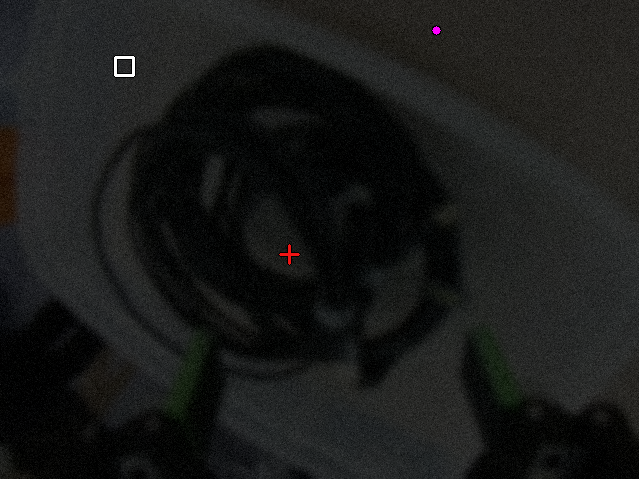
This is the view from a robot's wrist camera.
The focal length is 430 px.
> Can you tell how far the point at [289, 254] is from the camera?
About 312 millimetres.
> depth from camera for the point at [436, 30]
About 223 millimetres.
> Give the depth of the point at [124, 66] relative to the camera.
About 254 millimetres.
